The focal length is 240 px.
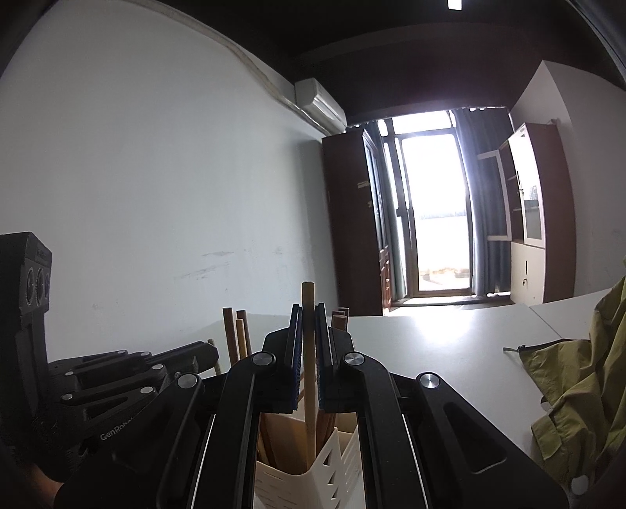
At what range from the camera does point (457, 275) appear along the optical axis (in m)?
2.833

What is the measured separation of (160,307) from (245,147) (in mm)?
972

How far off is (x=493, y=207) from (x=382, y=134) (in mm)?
1820

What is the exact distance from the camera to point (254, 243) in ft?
4.252

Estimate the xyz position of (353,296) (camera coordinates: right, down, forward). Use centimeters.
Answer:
(39.6, 38.8, 233.5)

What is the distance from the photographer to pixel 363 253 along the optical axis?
2.222 meters

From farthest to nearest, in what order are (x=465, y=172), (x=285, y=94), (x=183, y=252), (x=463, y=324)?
(x=465, y=172), (x=285, y=94), (x=183, y=252), (x=463, y=324)

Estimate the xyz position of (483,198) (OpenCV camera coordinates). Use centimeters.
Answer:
(207.3, -71.1, 233.0)

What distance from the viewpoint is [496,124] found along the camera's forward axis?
204.7cm

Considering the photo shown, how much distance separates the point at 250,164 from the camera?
1286 mm

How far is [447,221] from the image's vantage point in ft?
9.178

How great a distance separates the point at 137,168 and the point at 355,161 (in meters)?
1.848

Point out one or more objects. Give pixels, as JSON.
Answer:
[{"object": "olive green jacket", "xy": [578, 376]}, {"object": "white slotted utensil holder", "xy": [313, 473]}]

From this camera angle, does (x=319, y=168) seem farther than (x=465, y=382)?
Yes

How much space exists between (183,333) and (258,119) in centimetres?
132.2

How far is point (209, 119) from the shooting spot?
99.3cm

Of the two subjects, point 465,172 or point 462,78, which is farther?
point 465,172

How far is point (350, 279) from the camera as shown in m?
2.321
